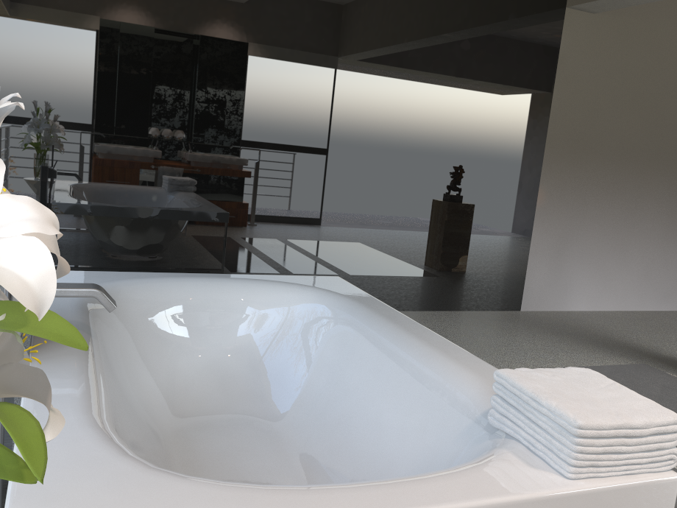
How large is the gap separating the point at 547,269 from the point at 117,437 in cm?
438

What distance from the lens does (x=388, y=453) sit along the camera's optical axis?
204 centimetres

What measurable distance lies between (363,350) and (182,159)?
81.3 inches

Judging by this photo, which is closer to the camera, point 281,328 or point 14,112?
point 281,328

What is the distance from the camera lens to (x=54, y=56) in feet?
11.7

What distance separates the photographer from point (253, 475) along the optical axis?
85.6 inches

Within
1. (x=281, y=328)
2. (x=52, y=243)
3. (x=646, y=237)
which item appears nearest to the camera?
(x=52, y=243)

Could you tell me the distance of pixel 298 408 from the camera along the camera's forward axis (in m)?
2.57

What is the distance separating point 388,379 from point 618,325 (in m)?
3.45

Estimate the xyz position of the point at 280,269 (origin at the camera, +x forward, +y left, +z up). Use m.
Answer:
(4.32, 0.38, -0.10)

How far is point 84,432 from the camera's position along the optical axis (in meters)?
1.33

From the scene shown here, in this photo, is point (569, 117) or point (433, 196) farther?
point (569, 117)

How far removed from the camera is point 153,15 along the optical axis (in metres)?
3.73

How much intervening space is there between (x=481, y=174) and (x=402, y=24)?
1.22 meters

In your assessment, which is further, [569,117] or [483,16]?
[569,117]

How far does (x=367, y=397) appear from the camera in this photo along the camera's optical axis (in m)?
2.28

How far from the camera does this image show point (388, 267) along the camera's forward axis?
4631 millimetres

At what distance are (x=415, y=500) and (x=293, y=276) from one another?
1.93 m

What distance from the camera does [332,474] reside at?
2166 millimetres

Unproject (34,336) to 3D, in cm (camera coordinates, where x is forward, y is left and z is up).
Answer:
(186, 87, -24)

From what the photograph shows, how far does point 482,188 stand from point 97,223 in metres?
2.68

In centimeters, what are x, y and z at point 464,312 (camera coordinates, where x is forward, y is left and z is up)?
(491, -95, -44)

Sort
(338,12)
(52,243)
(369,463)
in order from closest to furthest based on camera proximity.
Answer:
(52,243), (369,463), (338,12)
